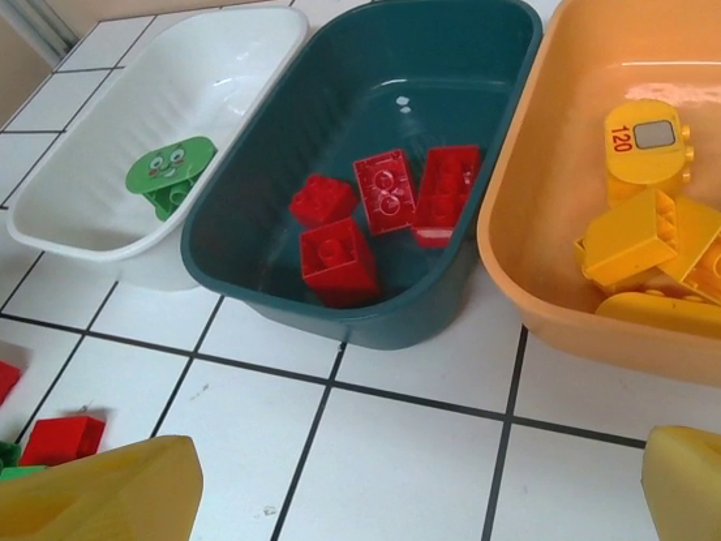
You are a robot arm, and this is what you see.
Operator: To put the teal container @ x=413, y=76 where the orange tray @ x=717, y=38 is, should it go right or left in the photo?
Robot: right
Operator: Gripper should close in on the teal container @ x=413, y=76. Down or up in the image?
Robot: up
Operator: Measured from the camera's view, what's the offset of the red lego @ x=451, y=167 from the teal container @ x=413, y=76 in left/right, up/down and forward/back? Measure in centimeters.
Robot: right by 2.2 cm / down by 8.6 cm / back by 7.8 cm
